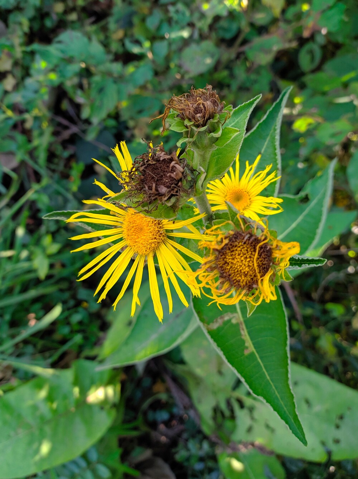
By what amount is pixel (159, 333) deeper than the withered flower head at (194, 106) in mm?
=> That's about 110mm.
How far back from the lens is the dried flower head at (242, 264) in mm?
=> The depth is 199mm.
Check whether the distance from the camera to the broad green leaf at (255, 351) is below 100mm.
=> nope
Now find how far the withered flower head at (194, 106) is from pixel (129, 229). (Unit: mm)
=> About 76mm, straight-line.
camera to pixel (129, 229) distance pls
(Unit: mm)
=> Somewhere near 231mm.
Is pixel (320, 204) less than 760mm out from the lens?
=> yep
I need to know if pixel (190, 120) is closer than 100mm to the camera.
=> nope
